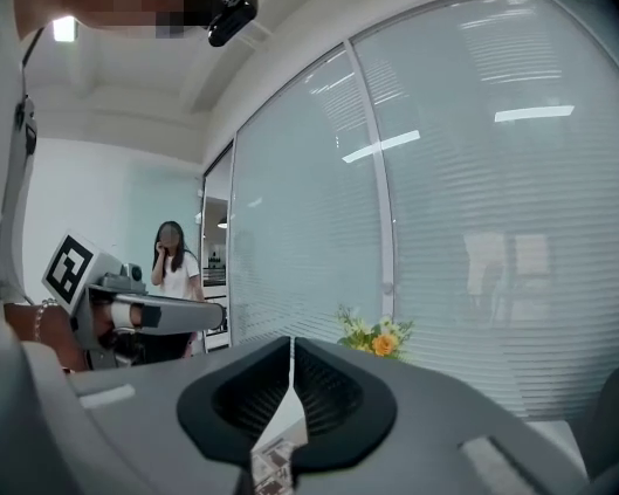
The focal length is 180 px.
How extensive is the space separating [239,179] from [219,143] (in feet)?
2.944

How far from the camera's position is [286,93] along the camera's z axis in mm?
906

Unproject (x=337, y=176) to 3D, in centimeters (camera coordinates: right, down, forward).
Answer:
(10.9, -27.0, 64.5)

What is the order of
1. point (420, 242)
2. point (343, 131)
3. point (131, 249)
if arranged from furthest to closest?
point (131, 249)
point (343, 131)
point (420, 242)

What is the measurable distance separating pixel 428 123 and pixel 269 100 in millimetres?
1092

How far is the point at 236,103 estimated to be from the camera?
1.438m

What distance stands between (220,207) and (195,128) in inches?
49.54

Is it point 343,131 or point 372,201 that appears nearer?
point 372,201

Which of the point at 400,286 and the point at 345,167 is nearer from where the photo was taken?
the point at 400,286

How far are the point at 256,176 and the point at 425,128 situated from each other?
2.991 feet

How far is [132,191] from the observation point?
1.343 meters

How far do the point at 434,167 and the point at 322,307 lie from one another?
0.590m

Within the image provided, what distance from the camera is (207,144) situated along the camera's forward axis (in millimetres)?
1953

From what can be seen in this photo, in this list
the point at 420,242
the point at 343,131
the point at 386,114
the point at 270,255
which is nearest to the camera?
the point at 420,242

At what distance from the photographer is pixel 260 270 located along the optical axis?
936 millimetres

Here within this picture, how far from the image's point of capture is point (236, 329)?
3.552 feet

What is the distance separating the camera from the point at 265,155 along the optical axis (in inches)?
39.07

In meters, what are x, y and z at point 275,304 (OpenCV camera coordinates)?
(-0.165, 0.284, 0.834)

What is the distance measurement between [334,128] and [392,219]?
46.3 cm

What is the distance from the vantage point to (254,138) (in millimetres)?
1107

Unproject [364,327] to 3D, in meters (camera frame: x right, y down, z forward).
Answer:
(0.118, 0.166, 0.348)

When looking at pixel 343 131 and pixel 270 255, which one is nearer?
pixel 343 131

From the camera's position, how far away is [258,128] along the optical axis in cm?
109.1
